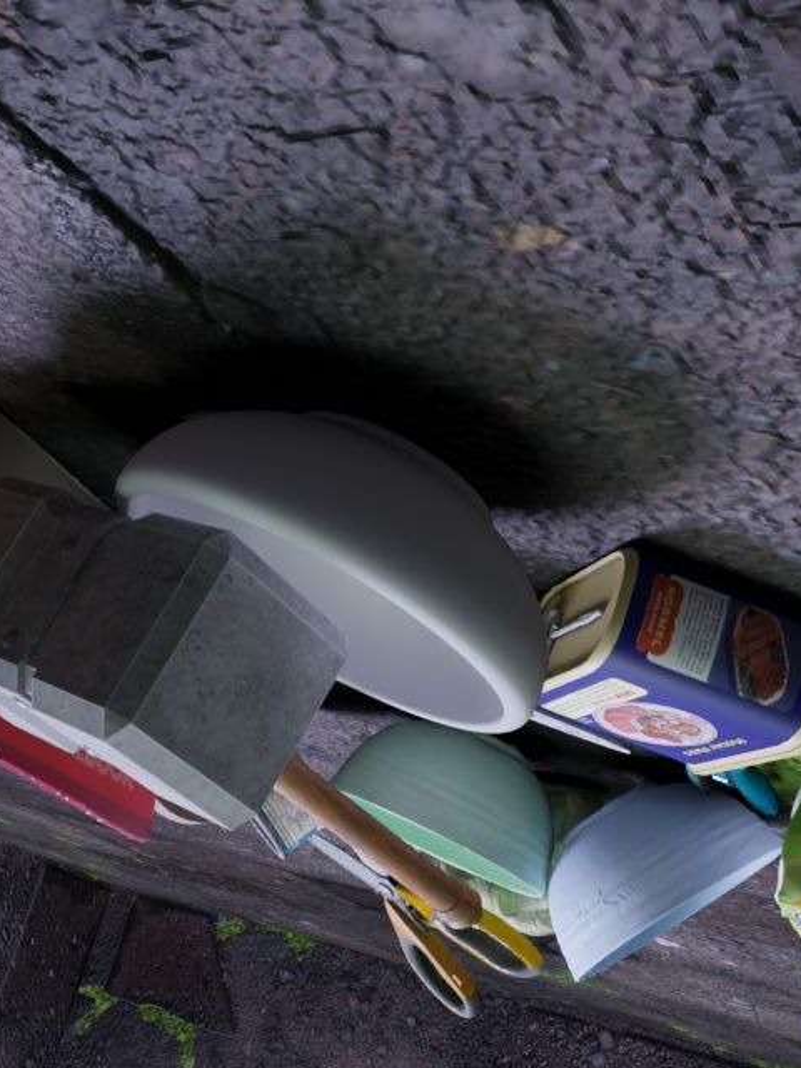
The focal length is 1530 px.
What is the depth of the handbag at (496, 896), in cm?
108.0
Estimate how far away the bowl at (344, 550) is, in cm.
57.8
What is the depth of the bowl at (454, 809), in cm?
96.7
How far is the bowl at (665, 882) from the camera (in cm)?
92.3
